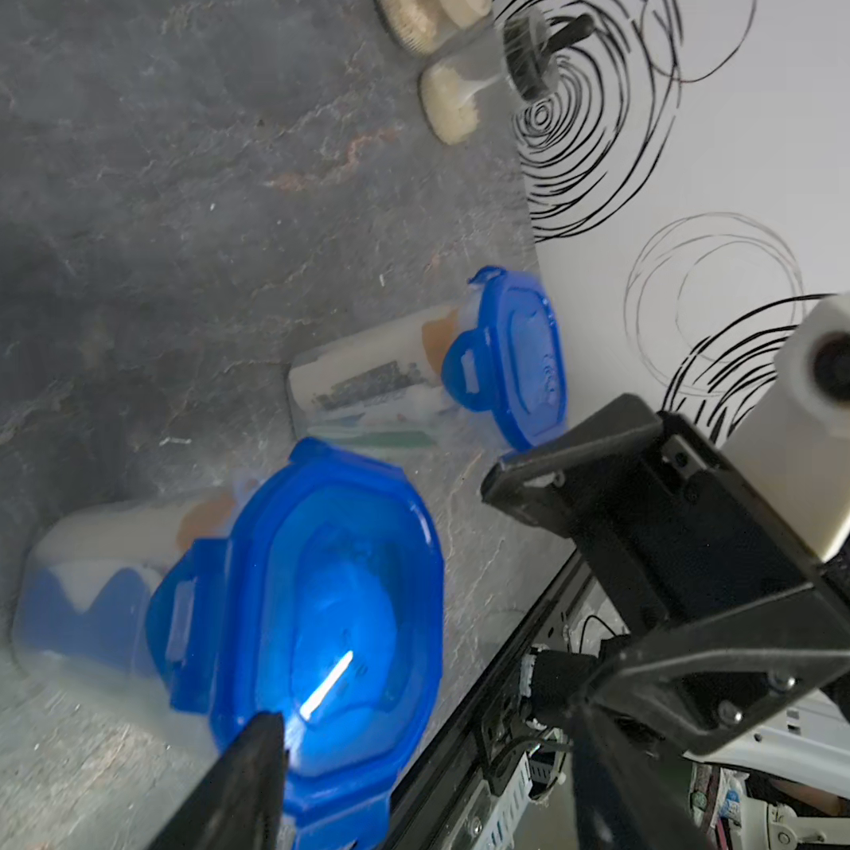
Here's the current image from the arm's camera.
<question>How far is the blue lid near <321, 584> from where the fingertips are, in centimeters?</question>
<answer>4.7 centimeters</answer>
